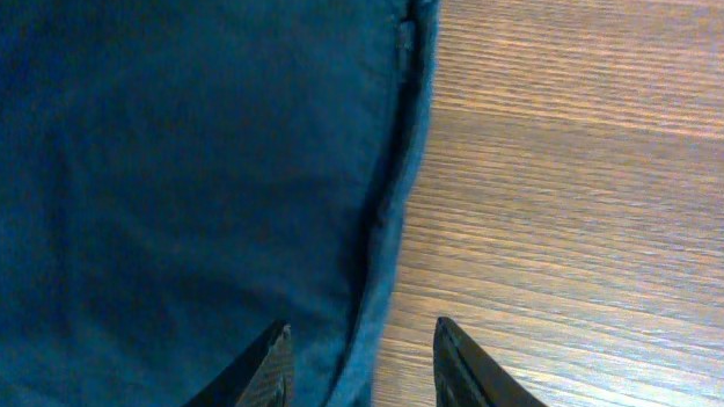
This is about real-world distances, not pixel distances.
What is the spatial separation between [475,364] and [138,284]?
155mm

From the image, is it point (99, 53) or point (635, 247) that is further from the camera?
point (99, 53)

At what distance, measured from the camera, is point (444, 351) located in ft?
0.271

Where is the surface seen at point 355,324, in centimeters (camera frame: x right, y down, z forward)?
(-0.3, 4.8, 15.0)

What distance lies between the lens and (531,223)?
5.79 inches

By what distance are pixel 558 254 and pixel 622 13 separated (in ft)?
0.326

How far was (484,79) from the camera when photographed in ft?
0.503

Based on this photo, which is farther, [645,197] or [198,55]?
[198,55]

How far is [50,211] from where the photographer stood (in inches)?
6.83

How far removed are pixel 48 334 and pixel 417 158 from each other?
183 millimetres

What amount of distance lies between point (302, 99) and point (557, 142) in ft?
0.346

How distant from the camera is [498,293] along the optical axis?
14.7cm

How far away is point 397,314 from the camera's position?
5.98 inches

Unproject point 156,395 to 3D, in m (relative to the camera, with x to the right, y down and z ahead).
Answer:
(-0.089, 0.084, 0.163)

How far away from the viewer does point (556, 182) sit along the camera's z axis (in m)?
0.147

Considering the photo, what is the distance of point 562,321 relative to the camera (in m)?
0.143

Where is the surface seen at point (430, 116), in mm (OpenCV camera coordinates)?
(28, -36, 155)

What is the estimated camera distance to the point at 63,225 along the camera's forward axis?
17.2 centimetres

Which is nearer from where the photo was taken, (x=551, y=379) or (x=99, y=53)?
(x=551, y=379)

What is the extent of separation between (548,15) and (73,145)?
0.217 metres

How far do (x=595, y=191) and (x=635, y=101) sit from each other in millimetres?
39
